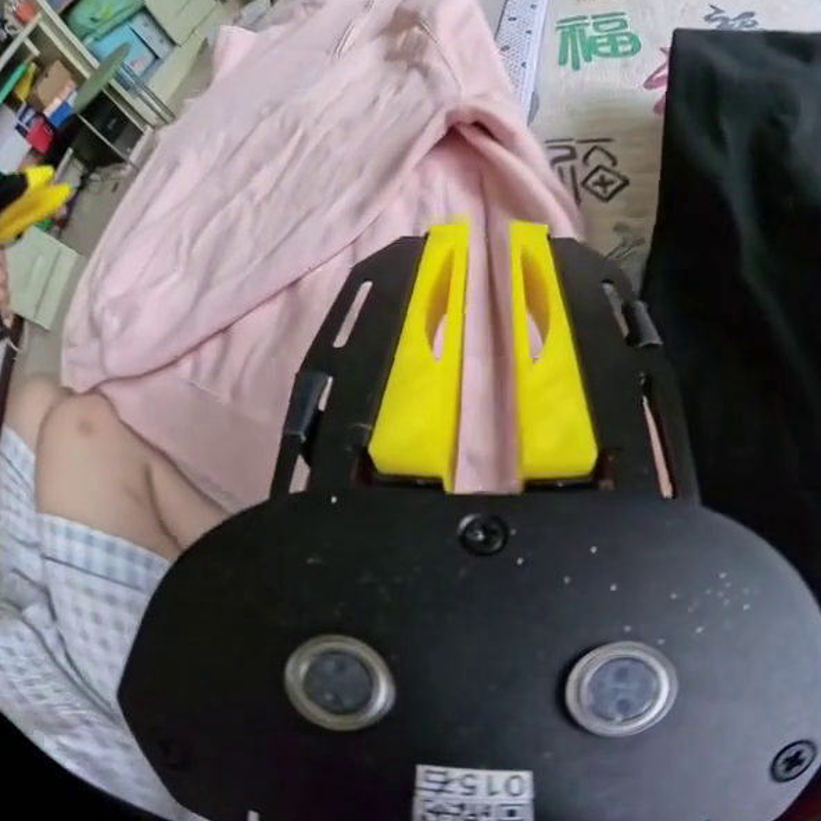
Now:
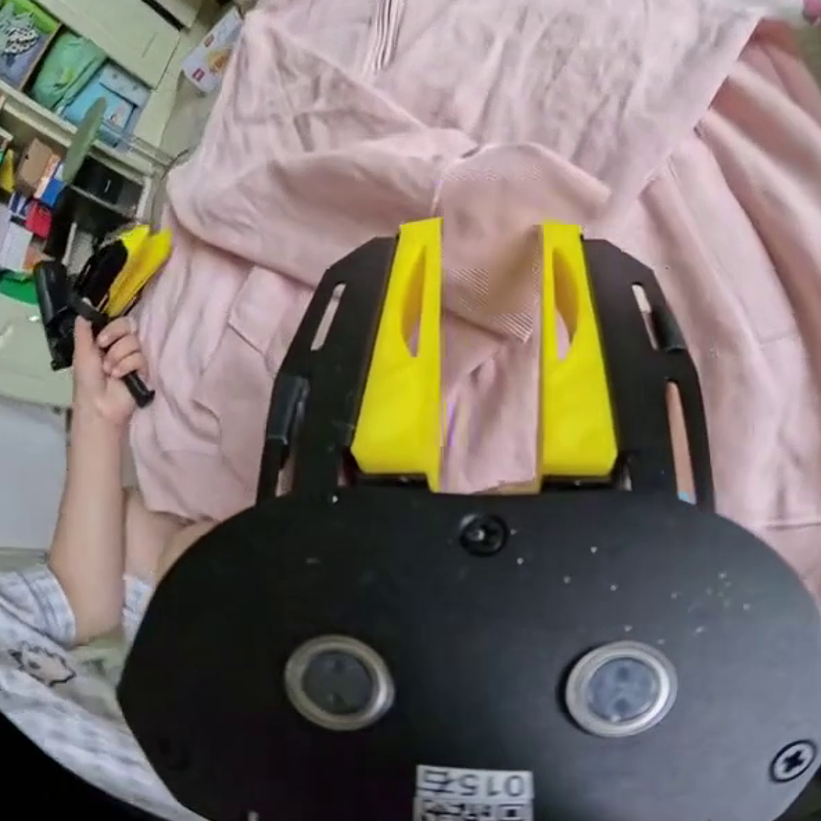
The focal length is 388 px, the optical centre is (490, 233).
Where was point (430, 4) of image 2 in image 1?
[369, 52]
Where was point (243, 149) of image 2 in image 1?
[211, 130]
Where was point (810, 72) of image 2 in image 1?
[630, 156]
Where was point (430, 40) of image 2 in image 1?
[351, 82]
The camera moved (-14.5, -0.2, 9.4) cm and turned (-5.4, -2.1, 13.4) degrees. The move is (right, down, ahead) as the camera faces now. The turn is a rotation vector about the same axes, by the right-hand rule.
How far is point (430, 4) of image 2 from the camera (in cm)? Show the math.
In image 1: (369, 52)
Lens distortion: too large to triangulate
Depth by eye ≈ 37.9 cm
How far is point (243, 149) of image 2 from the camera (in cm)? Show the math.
In image 1: (211, 130)
Lens distortion: too large to triangulate
Depth by eye ≈ 40.8 cm
